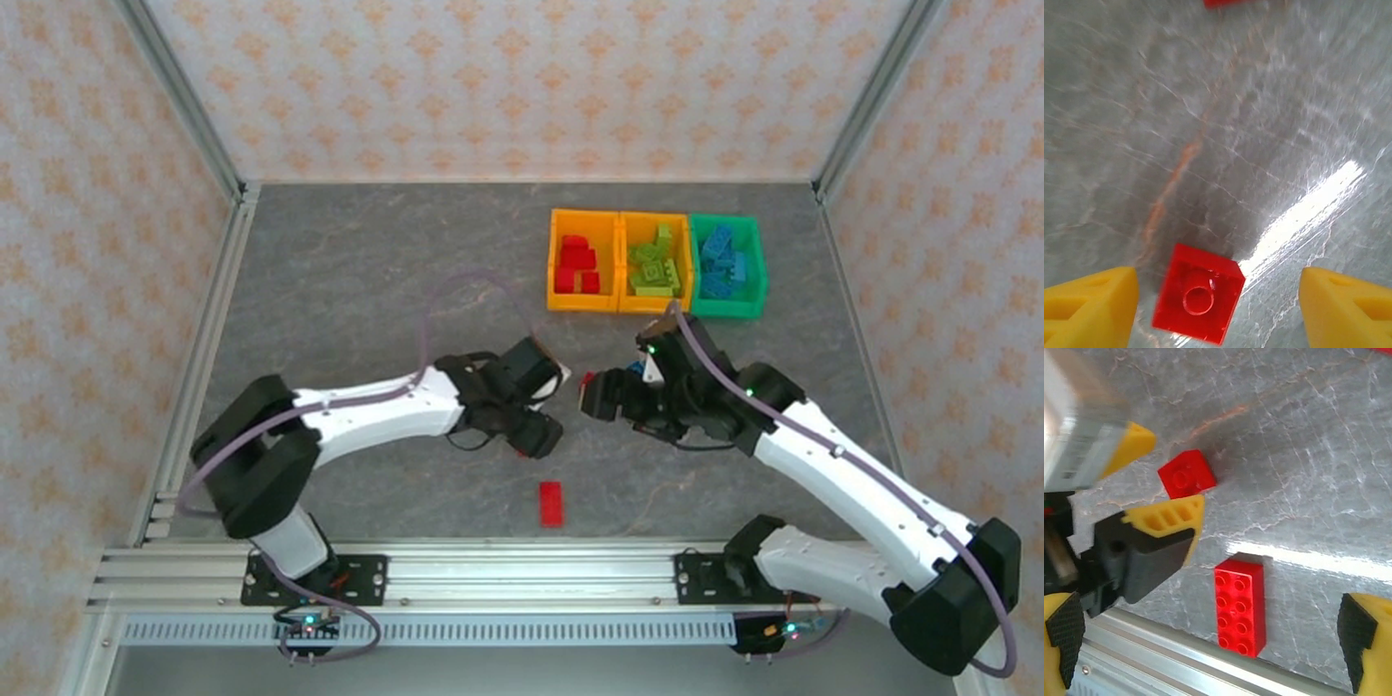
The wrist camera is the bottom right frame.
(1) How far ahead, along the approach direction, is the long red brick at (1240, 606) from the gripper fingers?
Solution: 11.6 cm
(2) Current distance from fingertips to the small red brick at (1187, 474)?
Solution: 16.9 cm
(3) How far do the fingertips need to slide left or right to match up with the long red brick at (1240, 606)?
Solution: Right 2.2 cm
